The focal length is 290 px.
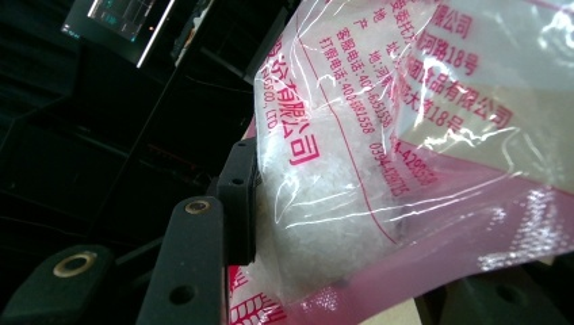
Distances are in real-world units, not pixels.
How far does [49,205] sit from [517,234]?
200.3 cm

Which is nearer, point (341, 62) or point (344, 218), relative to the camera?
point (344, 218)

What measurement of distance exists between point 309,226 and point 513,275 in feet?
0.138

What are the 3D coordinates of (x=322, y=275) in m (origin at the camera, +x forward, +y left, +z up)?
(0.073, -0.009, -0.028)

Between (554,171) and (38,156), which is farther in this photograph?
(38,156)

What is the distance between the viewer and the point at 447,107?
0.224 feet

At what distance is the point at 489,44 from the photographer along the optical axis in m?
0.066

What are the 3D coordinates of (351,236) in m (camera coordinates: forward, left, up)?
(0.071, -0.016, -0.018)

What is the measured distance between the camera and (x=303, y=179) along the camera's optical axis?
8.1cm

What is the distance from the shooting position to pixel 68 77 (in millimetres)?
1920

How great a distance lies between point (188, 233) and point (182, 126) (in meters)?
1.702

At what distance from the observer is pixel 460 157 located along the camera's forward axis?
0.065 metres

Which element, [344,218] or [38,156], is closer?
[344,218]

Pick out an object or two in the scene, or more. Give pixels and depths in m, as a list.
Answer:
- bag (378, 148): 0.078 m

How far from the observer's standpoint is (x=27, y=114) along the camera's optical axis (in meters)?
1.511

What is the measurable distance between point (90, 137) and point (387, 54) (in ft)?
6.305

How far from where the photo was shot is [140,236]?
1.517 m

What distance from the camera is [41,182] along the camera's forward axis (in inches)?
59.92
